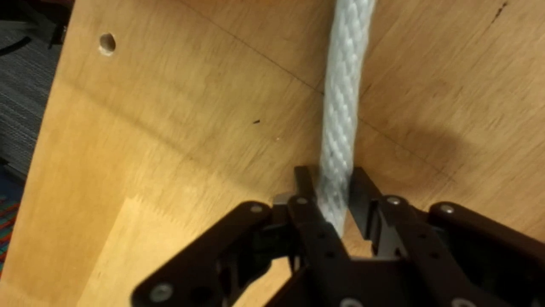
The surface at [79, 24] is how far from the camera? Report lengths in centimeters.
16.8cm

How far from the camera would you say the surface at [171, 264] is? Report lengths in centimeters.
9.1cm

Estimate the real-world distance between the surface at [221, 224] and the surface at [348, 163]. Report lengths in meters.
0.075m

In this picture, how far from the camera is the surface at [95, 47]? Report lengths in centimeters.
17.1cm

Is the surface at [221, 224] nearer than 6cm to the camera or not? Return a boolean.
False

